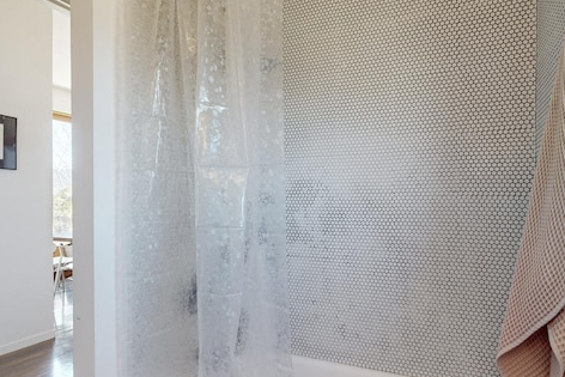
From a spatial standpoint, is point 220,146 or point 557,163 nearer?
point 557,163

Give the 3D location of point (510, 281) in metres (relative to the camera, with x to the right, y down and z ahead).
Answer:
(0.73, 0.30, 1.20)

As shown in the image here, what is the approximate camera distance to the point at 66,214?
4911mm

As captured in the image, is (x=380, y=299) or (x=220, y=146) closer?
(x=220, y=146)

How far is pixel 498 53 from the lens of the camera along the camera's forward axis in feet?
4.05

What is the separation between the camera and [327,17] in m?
1.49

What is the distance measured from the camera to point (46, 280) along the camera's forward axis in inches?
114

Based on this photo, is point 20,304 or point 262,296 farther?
point 20,304

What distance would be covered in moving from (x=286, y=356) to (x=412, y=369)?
0.51m

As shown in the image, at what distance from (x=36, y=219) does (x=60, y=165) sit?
7.18 feet

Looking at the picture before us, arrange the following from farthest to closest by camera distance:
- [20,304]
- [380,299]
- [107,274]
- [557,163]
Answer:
1. [20,304]
2. [380,299]
3. [107,274]
4. [557,163]

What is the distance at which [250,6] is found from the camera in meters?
1.12

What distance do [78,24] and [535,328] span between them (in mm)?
1430

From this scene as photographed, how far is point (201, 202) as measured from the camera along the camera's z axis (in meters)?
1.12

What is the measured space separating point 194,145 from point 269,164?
237mm

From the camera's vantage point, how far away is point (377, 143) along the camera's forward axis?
4.55ft

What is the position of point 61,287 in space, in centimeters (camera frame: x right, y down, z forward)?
(-256, 115, 425)

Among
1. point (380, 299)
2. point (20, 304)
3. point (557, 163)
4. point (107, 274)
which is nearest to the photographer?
point (557, 163)

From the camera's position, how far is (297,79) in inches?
60.6

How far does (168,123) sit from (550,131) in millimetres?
1066

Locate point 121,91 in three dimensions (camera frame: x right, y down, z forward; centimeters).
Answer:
(-49, -29, 114)

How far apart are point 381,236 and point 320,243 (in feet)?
0.79

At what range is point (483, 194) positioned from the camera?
1241 mm
